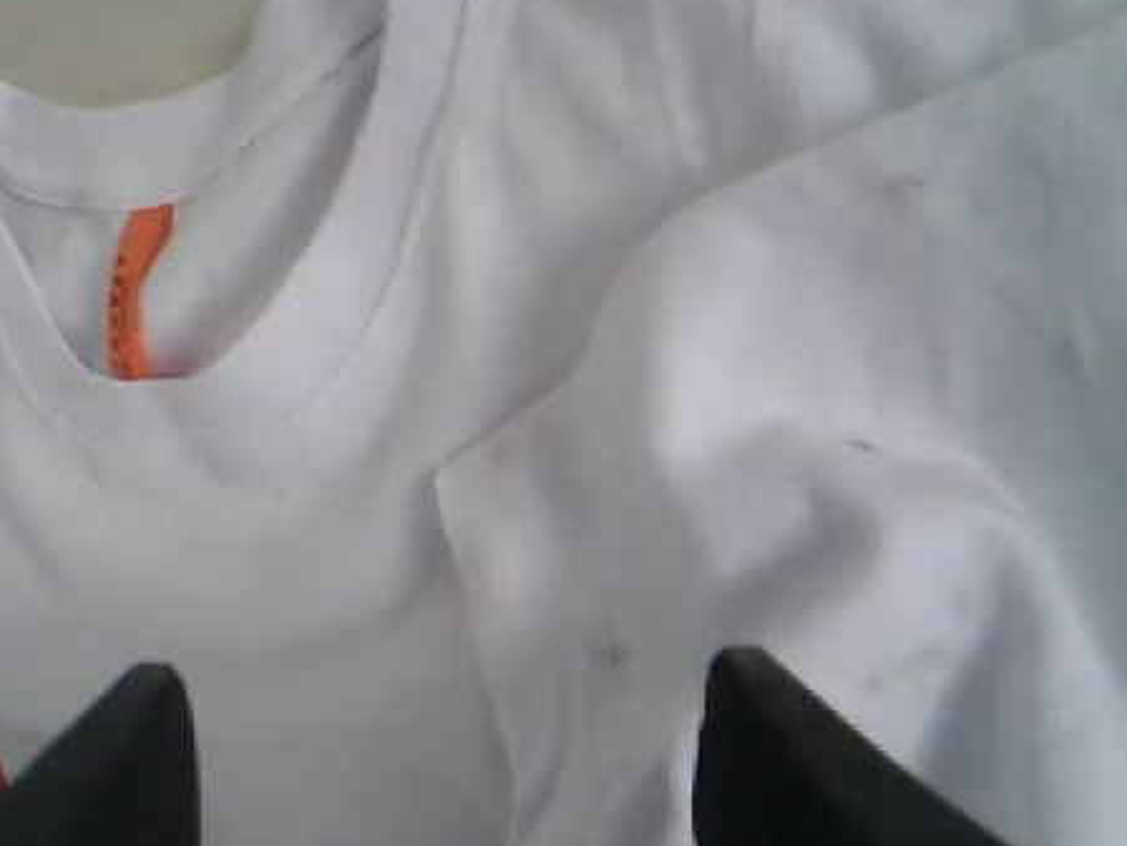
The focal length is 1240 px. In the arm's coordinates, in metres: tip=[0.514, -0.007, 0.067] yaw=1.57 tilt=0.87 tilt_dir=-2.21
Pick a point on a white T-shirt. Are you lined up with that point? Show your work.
White T-shirt: pixel (544, 59)
Going straight down, the gripper lands at: (740, 721)
Error right in the image ~ -0.030 m
Error up in the image ~ 0.097 m
Image right, in the arm's axes = (cos(yaw), sin(yaw)) = (cos(1.57), sin(1.57)) = (0.001, 1.000)
Image up, in the arm's axes = (-sin(yaw), cos(yaw)) = (-1.000, 0.001)
Move = error right * image right + error up * image up = -0.030 * (0.001, 1.000) + 0.097 * (-1.000, 0.001) = (-0.097, -0.030) m
New position = tip + move = (0.514, -0.007) + (-0.097, -0.030) = (0.417, -0.037) m
Distance to move = sqrt((-0.097)**2 + (-0.030)**2) = 0.102 m
Lined up (within 0.02 m)? 0.102 >= 0.02, so no
